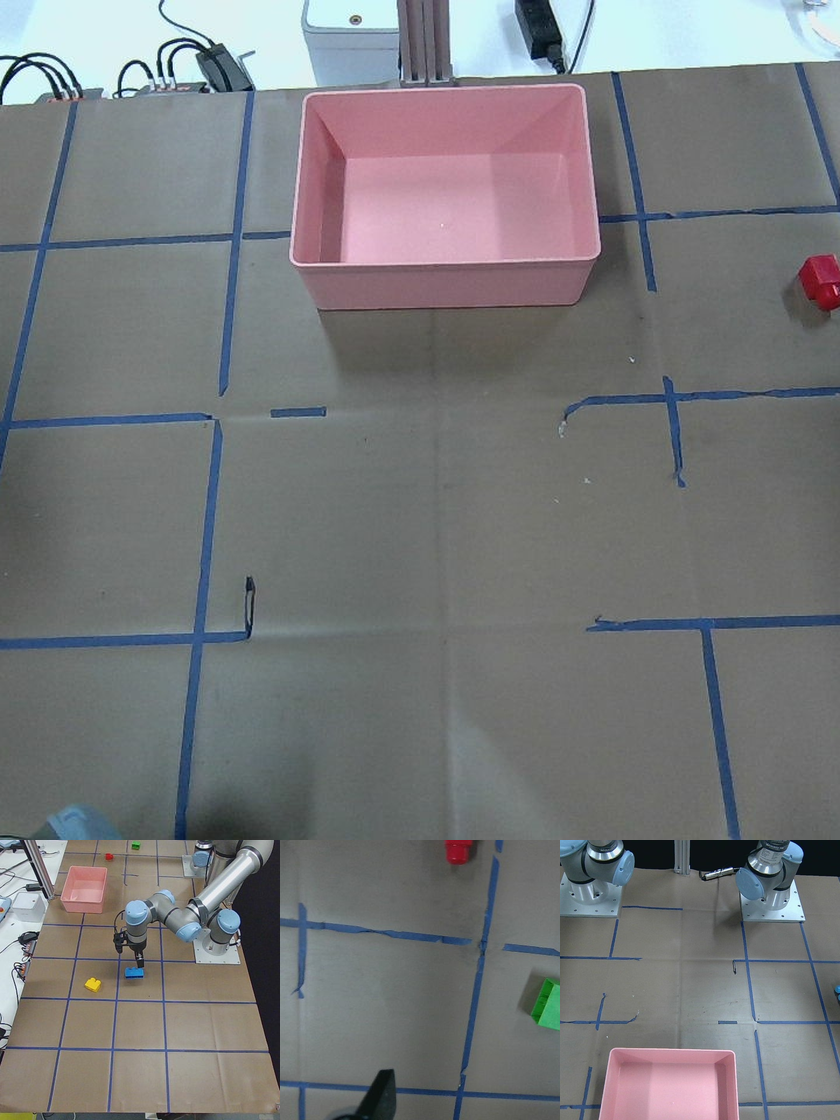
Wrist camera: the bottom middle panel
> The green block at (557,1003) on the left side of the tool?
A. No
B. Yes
A. No
